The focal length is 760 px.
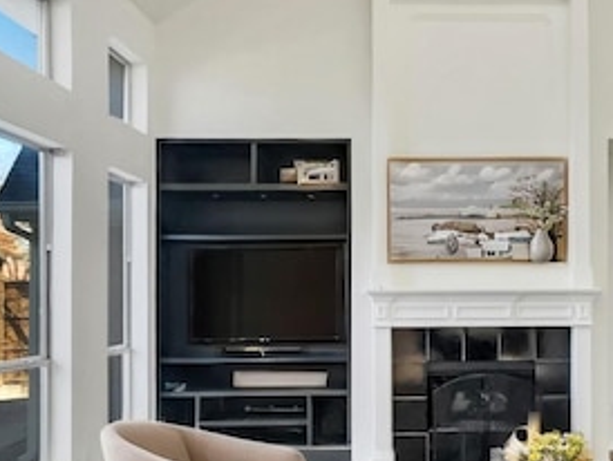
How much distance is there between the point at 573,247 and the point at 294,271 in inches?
89.2

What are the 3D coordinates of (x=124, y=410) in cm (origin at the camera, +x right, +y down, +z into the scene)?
(-139, 143, 619)

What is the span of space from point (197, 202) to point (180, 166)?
1.05 feet

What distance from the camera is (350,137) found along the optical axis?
6291mm

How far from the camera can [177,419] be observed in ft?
20.7

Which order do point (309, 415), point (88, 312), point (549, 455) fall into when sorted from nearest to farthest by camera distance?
point (549, 455)
point (88, 312)
point (309, 415)

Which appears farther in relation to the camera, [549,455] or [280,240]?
[280,240]

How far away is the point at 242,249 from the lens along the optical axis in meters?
6.39

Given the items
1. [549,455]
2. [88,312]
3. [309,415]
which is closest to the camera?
[549,455]

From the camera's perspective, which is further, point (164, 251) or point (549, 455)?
point (164, 251)

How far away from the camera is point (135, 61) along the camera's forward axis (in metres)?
6.30

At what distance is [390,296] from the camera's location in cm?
583

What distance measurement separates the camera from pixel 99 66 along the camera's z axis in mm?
5379

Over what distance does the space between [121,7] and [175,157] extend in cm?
125

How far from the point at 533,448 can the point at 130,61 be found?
4728 millimetres

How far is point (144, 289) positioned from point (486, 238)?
2.72m

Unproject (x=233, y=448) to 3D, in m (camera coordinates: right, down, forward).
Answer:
(-0.34, 1.05, 3.67)

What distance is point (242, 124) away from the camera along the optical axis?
6.48 m

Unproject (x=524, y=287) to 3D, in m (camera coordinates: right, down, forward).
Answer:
(1.71, 0.44, 5.73)

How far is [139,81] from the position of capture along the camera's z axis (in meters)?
6.43

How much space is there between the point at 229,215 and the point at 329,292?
1.08 meters

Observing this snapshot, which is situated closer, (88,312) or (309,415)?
(88,312)

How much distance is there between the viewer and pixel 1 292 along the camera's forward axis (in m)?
4.43
